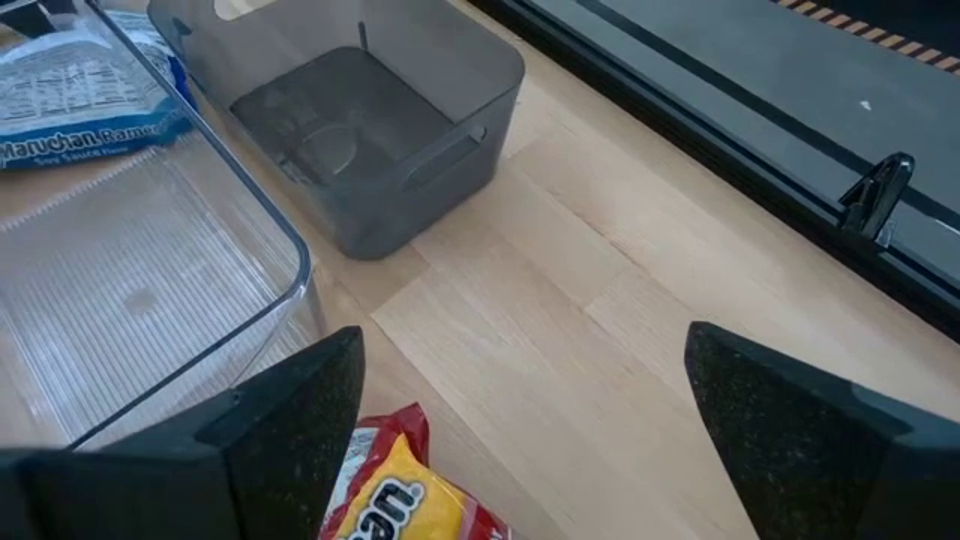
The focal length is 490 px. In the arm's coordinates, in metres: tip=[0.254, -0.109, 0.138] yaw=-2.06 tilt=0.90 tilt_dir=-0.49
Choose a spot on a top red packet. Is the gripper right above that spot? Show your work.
Top red packet: pixel (393, 503)
Spot straight below the gripper: (502, 464)
Gap right in the image ≈ -0.042 m
Gap up in the image ≈ -0.023 m
Image right, in the arm's axes = (cos(yaw), sin(yaw)) = (cos(-2.06), sin(-2.06)) = (-0.470, -0.883)
Image up, in the arm's axes = (-sin(yaw), cos(yaw)) = (0.883, -0.470)
Move = gap right × image right + gap up × image up = -0.042 × (-0.470, -0.883) + (-0.023) × (0.883, -0.470) = (-0.001, 0.048) m
Goal = tip + move = (0.254, -0.109) + (-0.001, 0.048) = (0.253, -0.061) m
Distance to move = √((-0.001)² + 0.048²) = 0.048 m
Lined up (within 0.02 m)? 0.048 ≥ 0.02, so no
